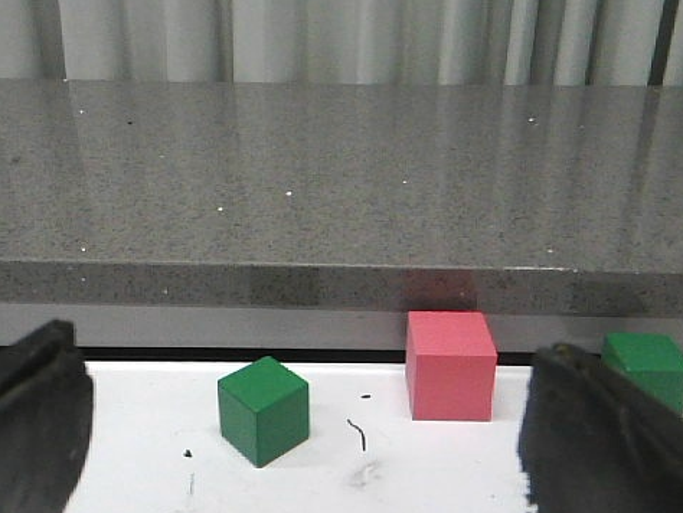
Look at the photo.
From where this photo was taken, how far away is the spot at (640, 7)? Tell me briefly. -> Approximately 1105 millimetres.
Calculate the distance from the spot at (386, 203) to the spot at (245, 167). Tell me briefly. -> I'd say 183 millimetres.
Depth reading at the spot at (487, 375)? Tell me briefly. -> Roughly 531 millimetres from the viewpoint.
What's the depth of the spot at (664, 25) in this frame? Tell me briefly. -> Roughly 1129 millimetres from the viewpoint.
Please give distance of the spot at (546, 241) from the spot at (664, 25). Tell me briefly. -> Straight line: 706 millimetres.
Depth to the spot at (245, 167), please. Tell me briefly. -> Depth: 779 millimetres.
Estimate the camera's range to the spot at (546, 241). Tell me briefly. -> Roughly 619 millimetres from the viewpoint.
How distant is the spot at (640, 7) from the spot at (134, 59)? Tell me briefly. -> I'd say 818 millimetres.
